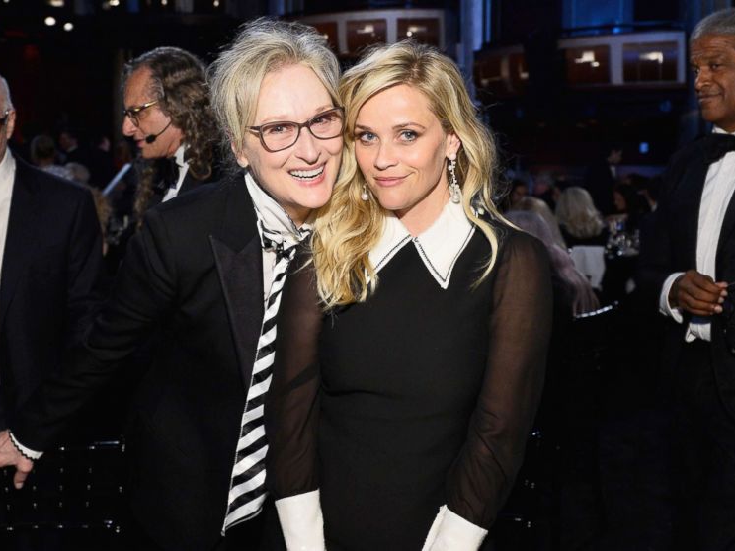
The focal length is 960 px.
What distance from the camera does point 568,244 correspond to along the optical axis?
20.5ft

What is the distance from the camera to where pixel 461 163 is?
5.84 feet

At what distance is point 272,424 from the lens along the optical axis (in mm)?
1699

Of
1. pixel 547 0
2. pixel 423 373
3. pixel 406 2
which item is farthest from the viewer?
pixel 547 0

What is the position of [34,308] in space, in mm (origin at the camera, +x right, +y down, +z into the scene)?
(-936, 93, 2677)

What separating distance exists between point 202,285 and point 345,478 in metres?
0.45

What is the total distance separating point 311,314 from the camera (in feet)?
5.48

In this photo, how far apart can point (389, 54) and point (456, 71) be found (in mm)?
131

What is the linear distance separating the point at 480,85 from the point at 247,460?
1665cm

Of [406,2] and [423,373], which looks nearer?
[423,373]

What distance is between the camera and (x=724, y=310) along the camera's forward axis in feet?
8.36

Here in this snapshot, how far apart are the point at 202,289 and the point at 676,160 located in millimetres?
1697

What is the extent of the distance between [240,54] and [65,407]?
2.57 feet

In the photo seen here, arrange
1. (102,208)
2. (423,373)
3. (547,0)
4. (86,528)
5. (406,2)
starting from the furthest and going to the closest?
(547,0) → (406,2) → (102,208) → (86,528) → (423,373)

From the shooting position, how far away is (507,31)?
21.2 m

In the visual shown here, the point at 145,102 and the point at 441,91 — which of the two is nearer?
the point at 441,91

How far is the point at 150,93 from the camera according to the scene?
318cm

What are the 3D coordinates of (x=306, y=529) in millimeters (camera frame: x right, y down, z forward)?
(-107, 447, 1682)

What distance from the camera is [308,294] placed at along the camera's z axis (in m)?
1.67

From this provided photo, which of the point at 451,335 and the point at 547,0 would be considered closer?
the point at 451,335

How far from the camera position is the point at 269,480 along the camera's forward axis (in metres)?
1.71

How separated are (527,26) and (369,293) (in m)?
20.3

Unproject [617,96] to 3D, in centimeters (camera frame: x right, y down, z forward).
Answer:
(433, -310, 1664)
